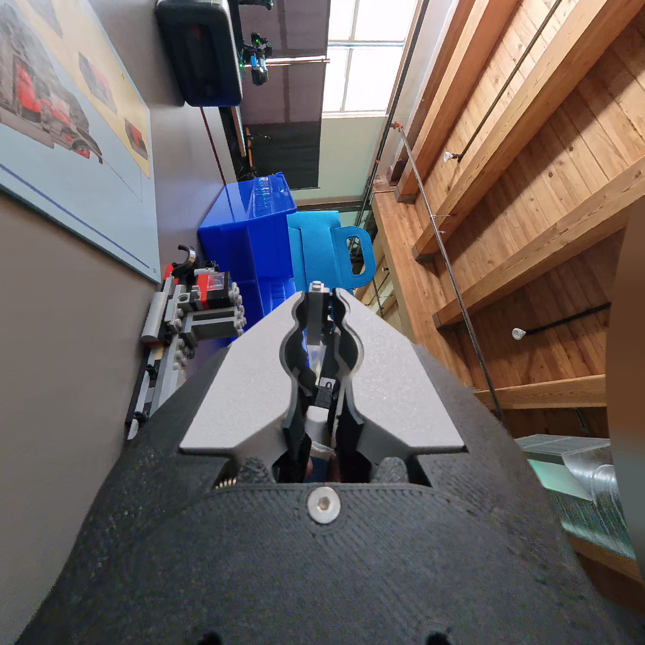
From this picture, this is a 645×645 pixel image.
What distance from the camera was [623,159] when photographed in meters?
1.96

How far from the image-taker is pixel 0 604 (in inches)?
2.65

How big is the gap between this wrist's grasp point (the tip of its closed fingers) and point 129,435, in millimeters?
113

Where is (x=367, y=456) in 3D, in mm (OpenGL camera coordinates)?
(12, -36, -73)

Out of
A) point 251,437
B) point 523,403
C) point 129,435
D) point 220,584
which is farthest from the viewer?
point 523,403

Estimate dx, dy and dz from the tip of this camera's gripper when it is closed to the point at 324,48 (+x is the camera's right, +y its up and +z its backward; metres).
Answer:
(0.025, 3.110, -2.936)

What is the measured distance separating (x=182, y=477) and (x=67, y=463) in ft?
0.22

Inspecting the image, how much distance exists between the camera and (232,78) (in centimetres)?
27.6

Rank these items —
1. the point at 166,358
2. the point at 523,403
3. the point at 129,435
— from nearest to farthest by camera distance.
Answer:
1. the point at 129,435
2. the point at 166,358
3. the point at 523,403

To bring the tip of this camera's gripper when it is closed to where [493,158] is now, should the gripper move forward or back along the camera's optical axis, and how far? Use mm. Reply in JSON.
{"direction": "forward", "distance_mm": 2617}

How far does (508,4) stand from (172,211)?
4.24 meters

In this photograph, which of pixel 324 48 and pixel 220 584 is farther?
pixel 324 48

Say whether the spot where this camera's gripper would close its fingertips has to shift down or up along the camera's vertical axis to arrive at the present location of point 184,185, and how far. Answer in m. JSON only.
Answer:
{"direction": "up", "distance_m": 0.112}

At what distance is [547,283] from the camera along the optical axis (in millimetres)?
2657

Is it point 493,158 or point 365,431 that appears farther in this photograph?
point 493,158

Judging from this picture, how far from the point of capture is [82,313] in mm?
106

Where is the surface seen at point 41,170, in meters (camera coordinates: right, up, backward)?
(-0.097, 0.052, -0.093)

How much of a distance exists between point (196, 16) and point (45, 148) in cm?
24.8

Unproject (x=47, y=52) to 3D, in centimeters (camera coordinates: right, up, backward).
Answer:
(-10.5, 10.3, -10.3)

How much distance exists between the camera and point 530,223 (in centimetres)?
274.6

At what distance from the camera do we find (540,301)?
108.37 inches

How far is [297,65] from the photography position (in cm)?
317.3

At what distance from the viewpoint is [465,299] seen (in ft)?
11.21

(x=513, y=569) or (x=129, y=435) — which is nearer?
(x=513, y=569)

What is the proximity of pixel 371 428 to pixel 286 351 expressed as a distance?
0.04 metres

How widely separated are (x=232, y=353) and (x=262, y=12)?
13.419 feet

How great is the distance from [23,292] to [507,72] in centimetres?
424.7
